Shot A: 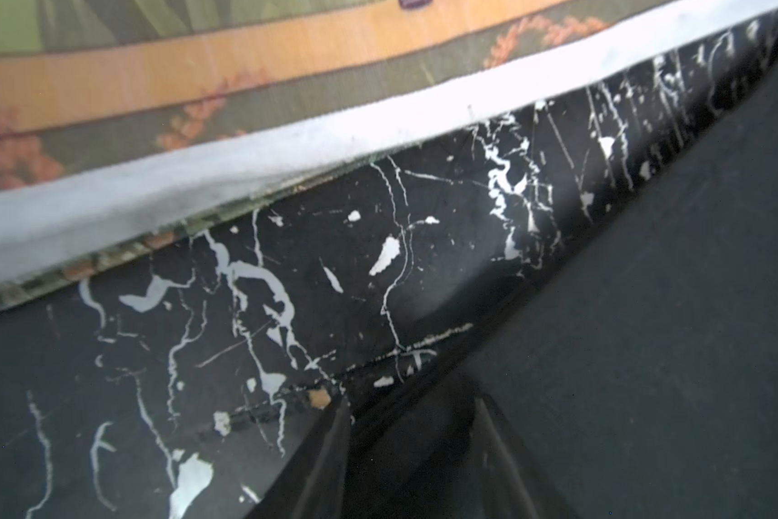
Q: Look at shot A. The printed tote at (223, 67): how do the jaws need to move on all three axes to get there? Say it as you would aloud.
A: left five centimetres / up nine centimetres / forward four centimetres
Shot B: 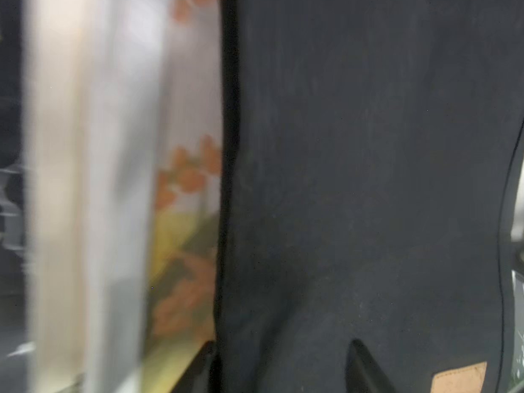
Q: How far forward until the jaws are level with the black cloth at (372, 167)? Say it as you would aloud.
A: six centimetres
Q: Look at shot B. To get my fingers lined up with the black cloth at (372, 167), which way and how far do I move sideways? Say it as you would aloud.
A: right four centimetres
